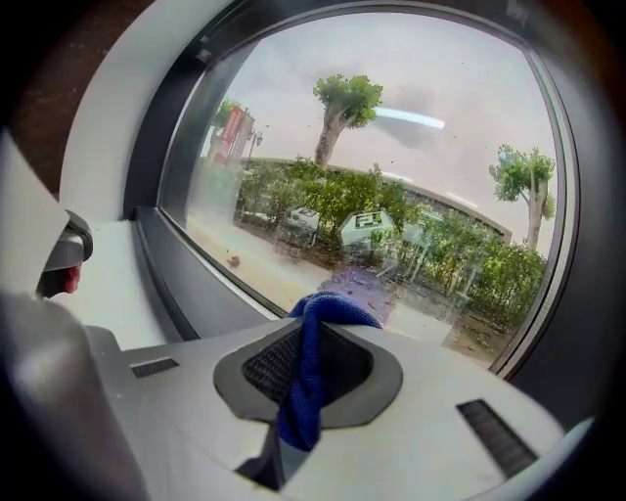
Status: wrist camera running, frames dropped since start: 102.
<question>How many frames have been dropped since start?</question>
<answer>102 frames</answer>
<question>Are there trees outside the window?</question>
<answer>Yes, there are.</answer>
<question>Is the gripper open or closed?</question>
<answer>It looks closed.</answer>
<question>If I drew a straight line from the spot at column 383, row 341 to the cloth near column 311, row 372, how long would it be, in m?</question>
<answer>0.07</answer>
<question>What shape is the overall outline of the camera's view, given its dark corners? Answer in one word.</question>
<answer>Round</answer>
